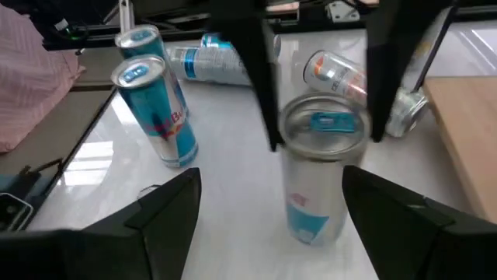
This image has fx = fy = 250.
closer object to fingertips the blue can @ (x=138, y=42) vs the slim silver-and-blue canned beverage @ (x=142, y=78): slim silver-and-blue canned beverage
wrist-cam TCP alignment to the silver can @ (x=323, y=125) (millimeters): 34 right; 11 up
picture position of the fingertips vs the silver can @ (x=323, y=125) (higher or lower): lower
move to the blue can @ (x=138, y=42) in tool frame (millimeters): 135 left; 57 up; 210 forward
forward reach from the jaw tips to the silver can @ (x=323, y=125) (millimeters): 45
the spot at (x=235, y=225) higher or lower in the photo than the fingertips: lower
